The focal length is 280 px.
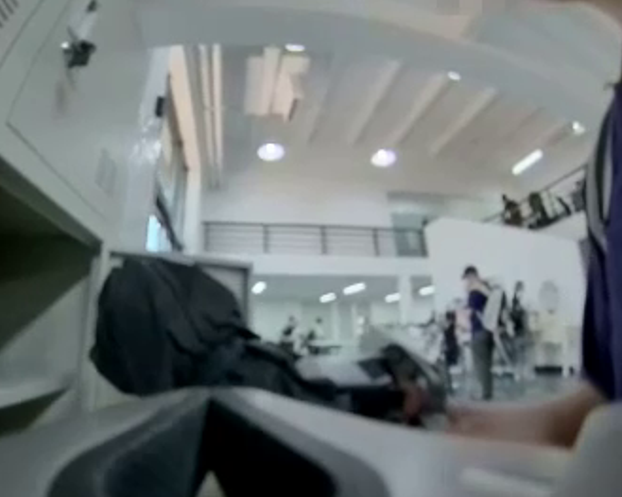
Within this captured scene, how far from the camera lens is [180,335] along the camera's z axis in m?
0.16

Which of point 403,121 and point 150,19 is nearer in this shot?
point 150,19

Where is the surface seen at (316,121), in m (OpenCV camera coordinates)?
(0.221, -2.637, 5.885)

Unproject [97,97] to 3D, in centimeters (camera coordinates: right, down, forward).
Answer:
(-27.7, -21.8, 28.8)

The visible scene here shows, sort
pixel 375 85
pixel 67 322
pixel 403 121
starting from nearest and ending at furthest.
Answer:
1. pixel 67 322
2. pixel 375 85
3. pixel 403 121

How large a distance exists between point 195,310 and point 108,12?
0.47m

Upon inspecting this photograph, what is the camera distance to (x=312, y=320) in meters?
6.73

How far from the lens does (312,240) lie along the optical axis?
22.065 feet

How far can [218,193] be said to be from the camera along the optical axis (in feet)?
20.38

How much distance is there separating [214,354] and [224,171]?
676.7 cm

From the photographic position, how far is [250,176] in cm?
651.6

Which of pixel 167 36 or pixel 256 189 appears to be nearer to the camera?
pixel 167 36

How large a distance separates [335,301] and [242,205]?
3.13m

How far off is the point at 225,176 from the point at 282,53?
311.0 centimetres

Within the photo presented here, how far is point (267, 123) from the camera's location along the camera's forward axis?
18.140 ft

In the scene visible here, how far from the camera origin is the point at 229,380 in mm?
163

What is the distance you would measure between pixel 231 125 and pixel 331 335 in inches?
203.54

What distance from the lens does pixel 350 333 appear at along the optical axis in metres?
6.91

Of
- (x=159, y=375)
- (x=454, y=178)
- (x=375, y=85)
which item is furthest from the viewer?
(x=454, y=178)

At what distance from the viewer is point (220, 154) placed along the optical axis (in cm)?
597.7

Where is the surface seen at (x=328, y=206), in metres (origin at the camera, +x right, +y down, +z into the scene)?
(0.414, -0.971, 6.906)

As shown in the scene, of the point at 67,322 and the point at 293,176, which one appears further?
the point at 293,176

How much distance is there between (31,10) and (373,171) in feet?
24.95
